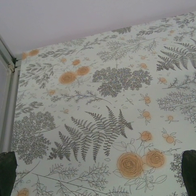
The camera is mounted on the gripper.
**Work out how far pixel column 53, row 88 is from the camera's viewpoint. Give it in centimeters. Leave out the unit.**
40.1

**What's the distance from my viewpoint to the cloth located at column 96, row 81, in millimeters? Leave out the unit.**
395

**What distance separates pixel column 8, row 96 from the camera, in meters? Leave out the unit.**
0.446

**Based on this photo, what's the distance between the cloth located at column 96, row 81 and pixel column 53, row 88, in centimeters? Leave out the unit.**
9.9

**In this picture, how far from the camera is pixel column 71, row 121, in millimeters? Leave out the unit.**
340

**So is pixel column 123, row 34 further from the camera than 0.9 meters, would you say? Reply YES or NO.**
NO

